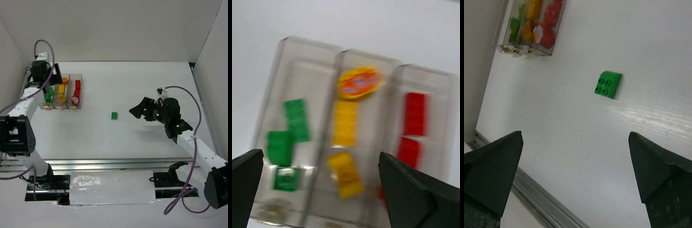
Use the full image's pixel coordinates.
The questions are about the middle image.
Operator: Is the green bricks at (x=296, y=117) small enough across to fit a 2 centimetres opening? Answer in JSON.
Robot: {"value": false}
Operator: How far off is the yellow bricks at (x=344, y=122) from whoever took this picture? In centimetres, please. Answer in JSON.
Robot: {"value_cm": 30.5}
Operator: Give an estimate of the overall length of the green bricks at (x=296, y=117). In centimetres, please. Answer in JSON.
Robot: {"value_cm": 6.4}
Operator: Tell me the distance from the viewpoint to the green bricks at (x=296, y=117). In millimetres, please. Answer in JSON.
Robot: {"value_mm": 315}
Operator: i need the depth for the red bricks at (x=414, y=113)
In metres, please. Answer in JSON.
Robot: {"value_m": 0.315}
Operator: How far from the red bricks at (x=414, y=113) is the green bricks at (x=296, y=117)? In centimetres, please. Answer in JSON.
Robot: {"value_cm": 17.3}
